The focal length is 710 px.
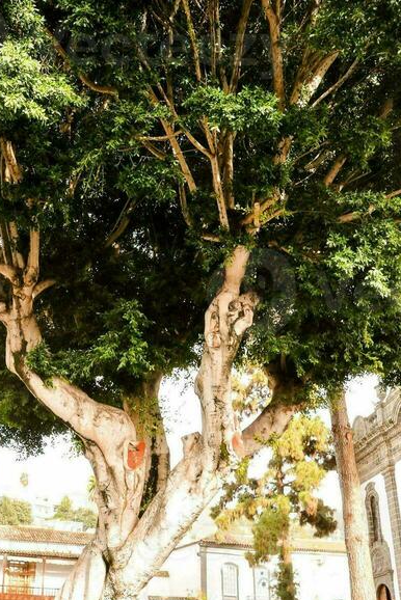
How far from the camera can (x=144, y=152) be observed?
1104 cm

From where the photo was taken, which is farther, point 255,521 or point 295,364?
point 255,521

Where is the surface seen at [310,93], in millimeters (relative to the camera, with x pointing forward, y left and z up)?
(10400, -1565, 2960)

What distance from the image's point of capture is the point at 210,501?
1137 centimetres

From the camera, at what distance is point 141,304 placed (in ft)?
42.0

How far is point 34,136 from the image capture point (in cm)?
900

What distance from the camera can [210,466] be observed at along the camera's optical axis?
439 inches

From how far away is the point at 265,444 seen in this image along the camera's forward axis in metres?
12.5

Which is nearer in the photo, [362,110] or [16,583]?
[362,110]

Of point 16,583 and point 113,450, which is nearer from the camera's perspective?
point 113,450

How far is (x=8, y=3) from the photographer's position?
7794 millimetres

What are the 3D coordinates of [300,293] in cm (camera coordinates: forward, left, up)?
(1109, -153, 10)

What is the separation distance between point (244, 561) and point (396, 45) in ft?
119

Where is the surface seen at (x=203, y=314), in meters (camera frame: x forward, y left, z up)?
(13.73, -0.04, -0.27)

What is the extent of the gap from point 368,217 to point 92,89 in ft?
13.9

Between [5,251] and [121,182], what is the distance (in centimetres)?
290

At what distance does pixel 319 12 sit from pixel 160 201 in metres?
4.42

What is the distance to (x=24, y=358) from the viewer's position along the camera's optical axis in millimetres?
11431

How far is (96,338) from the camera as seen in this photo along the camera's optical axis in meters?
11.8

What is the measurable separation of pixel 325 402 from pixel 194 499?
4.69 meters

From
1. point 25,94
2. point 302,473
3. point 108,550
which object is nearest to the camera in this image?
point 25,94

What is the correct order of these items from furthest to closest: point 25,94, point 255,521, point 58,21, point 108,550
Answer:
point 255,521 > point 108,550 > point 58,21 > point 25,94

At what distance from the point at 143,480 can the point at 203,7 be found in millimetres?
7728
